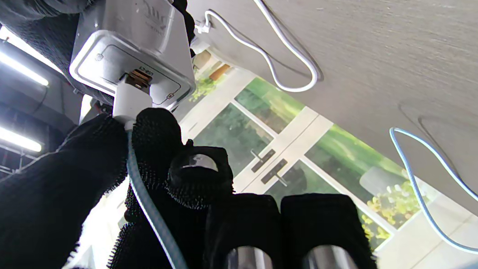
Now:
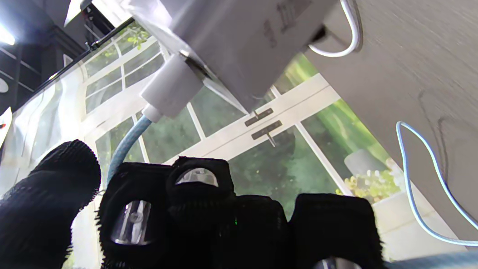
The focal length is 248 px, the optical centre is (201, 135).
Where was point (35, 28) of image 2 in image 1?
[57, 131]
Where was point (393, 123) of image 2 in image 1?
[387, 131]
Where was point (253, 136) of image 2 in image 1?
[263, 180]
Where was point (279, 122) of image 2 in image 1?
[284, 161]
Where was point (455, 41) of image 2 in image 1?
[382, 53]
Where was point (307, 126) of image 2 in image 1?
[312, 157]
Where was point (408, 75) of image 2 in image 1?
[368, 89]
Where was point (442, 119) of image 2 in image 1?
[416, 121]
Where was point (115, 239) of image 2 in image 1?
moved
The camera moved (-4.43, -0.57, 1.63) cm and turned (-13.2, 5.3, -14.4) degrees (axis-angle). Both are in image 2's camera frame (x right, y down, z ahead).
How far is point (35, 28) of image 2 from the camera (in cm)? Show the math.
Match in image 1: (57, 131)
Lens distortion: small
With the camera's turn undone = (57, 131) rotated by (13.2, -5.3, 14.4) degrees = (30, 27)
Parallax in x = 30 - 35 = -5 px, too small to triangulate
Depth by eye ≈ 216.3 cm
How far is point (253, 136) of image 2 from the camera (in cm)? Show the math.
Match in image 1: (263, 180)
Lens distortion: small
With the camera's turn undone = (263, 180) rotated by (13.2, -5.3, 14.4) degrees = (233, 133)
Parallax in x = 233 - 253 = -20 px
Pixels from centre = 233 - 201 = 32 px
Depth = (focal length · move right - pixels from centre · move ahead) / parallax = (248 · (-4.43) - 32 · 1.63) / (-20) = (-1098.64 - 52.16) / (-20) = -1150.8 / (-20) = 57.5 cm
